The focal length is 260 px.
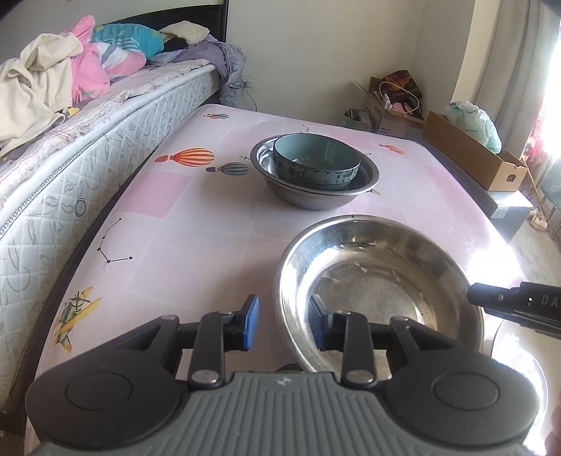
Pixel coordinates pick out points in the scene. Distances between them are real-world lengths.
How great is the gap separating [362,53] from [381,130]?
2.002ft

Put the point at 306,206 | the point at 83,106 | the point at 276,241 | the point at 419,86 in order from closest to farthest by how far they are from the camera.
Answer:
the point at 276,241
the point at 306,206
the point at 83,106
the point at 419,86

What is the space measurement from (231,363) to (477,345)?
208 mm

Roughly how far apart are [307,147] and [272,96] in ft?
5.253

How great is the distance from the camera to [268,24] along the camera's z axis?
131.9cm

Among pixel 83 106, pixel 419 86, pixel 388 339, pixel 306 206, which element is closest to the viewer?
pixel 388 339

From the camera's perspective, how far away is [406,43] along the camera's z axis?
1280mm

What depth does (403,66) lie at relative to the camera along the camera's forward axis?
1.409 meters

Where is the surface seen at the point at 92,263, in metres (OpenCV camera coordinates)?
(-0.201, 0.027, 0.222)

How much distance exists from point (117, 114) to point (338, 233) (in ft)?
2.227

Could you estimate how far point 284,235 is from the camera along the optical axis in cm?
28.6

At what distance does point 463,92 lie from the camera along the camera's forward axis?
1.003 m

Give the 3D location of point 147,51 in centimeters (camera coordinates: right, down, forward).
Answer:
(-75.5, -104.9, 103.3)

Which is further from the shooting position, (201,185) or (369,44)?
(369,44)

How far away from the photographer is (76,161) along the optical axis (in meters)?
0.443

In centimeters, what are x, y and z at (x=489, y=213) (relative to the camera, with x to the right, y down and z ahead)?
(65.9, -7.9, 63.3)

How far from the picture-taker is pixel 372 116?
1533mm

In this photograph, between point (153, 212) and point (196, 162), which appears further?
point (196, 162)

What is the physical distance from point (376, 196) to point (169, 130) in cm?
91.6

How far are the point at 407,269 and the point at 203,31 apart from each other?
1843 millimetres

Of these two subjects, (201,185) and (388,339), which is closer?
(388,339)

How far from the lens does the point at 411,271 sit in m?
0.249

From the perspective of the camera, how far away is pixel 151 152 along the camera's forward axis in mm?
831
